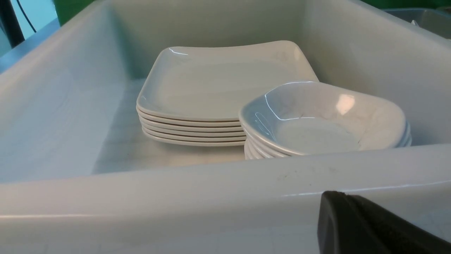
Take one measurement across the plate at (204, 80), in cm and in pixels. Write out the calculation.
Actual span ≈ 23.6 cm
Edge pixels: (142, 87), (316, 77)
Apparent span = √((316 − 142)² + (87 − 77)²) = 174 px
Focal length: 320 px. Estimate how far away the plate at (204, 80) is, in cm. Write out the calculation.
Distance from the camera = focal length × actual span / apparent span = 320 × 23.6 / 174 = 43.4 cm
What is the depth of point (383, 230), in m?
0.090
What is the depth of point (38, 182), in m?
0.140
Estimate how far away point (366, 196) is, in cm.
13.6
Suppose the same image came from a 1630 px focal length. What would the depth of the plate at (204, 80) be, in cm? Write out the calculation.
Distance from the camera = focal length × actual span / apparent span = 1630 × 23.6 / 174 = 221.1 cm
